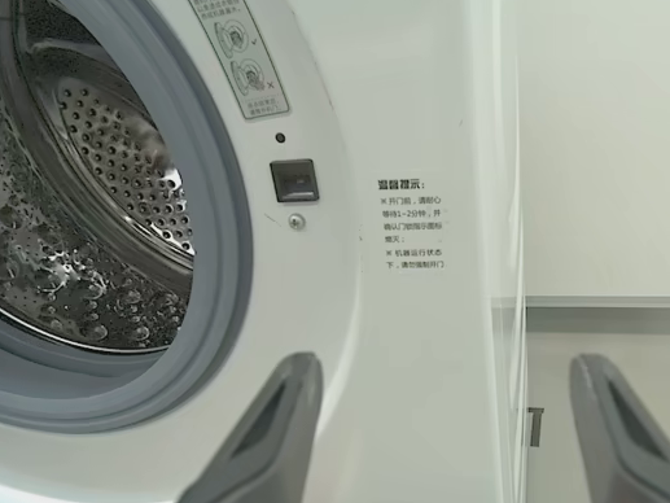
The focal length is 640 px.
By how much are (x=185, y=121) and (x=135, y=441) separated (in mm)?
218

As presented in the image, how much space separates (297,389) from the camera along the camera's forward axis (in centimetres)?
9.2

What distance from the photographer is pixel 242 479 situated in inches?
3.00

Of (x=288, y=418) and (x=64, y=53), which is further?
(x=64, y=53)

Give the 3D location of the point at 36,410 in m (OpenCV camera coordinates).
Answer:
(-0.189, 0.102, 0.421)

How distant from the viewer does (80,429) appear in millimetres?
417

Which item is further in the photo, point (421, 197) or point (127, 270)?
point (127, 270)

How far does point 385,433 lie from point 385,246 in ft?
0.363

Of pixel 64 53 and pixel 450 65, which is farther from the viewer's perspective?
pixel 64 53

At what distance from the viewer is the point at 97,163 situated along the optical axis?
0.736 meters

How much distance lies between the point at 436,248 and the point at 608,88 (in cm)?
59.4

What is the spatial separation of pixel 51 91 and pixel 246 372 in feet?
1.577

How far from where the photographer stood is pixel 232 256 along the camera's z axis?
1.083ft

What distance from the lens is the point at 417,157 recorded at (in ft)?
0.880

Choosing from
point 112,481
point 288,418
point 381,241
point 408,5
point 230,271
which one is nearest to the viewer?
point 288,418

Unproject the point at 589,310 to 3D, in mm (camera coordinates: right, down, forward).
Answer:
(415, 96, 998)

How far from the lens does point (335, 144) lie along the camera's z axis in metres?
0.292

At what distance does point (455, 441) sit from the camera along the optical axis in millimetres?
326

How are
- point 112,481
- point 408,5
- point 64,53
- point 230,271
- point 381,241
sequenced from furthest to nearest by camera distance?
point 64,53 → point 112,481 → point 230,271 → point 381,241 → point 408,5

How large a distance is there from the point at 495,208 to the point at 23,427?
0.337 metres

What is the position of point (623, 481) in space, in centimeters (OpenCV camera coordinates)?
(3.5, 2.8, 7.1)

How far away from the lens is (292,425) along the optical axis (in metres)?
0.086

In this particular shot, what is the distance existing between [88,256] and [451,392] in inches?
19.83
